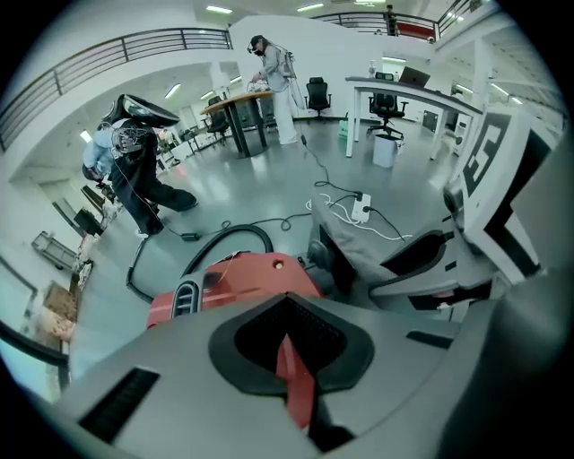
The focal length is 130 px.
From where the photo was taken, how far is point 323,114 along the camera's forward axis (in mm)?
2923

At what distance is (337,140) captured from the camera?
5.524ft

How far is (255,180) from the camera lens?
1168 mm

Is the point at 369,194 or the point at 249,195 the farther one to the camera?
the point at 249,195

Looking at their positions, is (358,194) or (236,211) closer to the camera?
(358,194)

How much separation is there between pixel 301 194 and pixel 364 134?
6.988 feet

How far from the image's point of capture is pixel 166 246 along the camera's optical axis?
81.5cm

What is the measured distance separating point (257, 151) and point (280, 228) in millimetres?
1574

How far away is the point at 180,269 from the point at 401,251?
3.086 ft

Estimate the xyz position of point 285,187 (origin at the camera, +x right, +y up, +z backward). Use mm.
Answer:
(0, 301, -1003)

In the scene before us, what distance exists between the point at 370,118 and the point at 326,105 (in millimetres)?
1155

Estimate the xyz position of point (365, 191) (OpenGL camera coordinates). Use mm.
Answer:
(550, 249, -842)

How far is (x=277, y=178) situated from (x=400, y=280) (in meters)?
1.14

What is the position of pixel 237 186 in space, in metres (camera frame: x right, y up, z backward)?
(-0.441, 0.379, -1.170)

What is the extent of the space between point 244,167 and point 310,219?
114.6 cm

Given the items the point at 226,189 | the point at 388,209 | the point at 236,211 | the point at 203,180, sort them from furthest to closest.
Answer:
the point at 203,180 → the point at 226,189 → the point at 236,211 → the point at 388,209

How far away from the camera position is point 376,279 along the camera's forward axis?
0.13m

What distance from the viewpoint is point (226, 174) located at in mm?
1425

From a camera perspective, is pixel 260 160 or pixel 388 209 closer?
pixel 388 209

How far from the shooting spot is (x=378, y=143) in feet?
3.19

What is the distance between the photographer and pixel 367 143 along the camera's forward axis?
60.14 inches

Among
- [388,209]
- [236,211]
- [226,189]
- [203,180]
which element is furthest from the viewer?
[203,180]

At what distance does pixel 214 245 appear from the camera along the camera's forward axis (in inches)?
28.91
